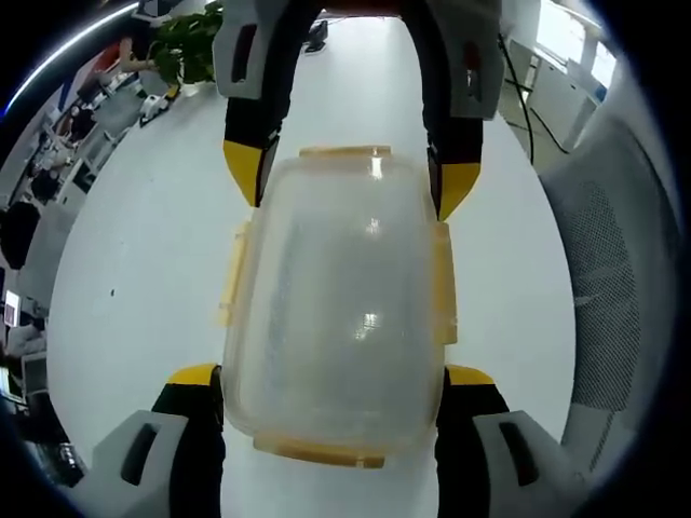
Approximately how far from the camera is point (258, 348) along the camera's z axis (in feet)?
0.422

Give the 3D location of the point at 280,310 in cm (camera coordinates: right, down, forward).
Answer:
(-3.8, 3.1, 13.8)

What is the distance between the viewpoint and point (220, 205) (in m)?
0.233

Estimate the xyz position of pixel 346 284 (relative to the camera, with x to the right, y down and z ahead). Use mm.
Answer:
(3, 14, 142)

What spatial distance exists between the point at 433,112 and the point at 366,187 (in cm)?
8.9

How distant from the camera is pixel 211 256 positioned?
0.209 m

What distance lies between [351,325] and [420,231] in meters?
0.076

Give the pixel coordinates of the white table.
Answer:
[140, 270]

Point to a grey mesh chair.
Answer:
(621, 291)

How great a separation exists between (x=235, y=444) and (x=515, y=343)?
254 mm

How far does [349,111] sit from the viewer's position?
27.3 cm

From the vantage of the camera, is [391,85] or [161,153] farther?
[161,153]

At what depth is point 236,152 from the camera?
0.313 ft

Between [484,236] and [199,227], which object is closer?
[484,236]

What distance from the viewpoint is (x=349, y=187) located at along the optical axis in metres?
0.162

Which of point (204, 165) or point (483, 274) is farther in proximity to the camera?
point (204, 165)

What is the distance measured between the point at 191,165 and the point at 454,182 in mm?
363

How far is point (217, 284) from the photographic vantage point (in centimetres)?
19.5

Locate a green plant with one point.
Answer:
[188,42]

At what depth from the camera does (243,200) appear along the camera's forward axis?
0.230 meters
